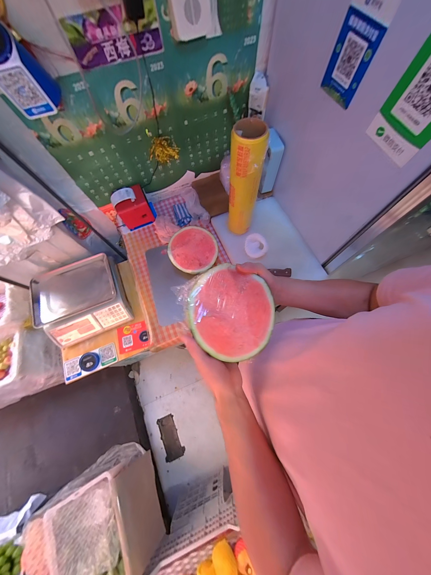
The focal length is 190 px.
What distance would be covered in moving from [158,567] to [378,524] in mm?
1183

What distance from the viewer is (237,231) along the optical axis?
779mm

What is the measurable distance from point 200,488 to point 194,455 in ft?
0.52

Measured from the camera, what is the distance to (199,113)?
2.305 feet

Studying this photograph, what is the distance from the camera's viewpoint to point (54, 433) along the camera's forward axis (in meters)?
1.27

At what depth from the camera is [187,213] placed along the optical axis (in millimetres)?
842

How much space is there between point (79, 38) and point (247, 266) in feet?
2.29

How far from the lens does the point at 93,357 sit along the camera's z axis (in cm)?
82.7

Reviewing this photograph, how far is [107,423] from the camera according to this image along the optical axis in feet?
4.16

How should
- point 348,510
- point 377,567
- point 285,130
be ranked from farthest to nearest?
point 285,130, point 348,510, point 377,567

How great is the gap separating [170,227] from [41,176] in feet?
1.51

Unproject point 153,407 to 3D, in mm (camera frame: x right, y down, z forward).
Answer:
(-436, 835, 1330)

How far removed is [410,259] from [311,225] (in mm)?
1399

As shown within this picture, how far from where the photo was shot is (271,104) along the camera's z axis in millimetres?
853

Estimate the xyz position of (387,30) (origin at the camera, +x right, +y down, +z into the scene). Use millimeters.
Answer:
(292, -436, 323)

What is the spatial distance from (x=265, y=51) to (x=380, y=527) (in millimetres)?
1035

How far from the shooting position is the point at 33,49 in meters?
0.45

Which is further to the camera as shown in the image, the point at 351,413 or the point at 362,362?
the point at 362,362

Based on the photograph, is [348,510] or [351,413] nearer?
[348,510]

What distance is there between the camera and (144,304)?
28.57 inches

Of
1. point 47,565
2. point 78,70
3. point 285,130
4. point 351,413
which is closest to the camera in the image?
point 351,413

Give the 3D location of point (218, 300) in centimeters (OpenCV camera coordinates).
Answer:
(0.5, 2.3, 34.1)

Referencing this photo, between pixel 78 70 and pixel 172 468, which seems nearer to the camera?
pixel 78 70
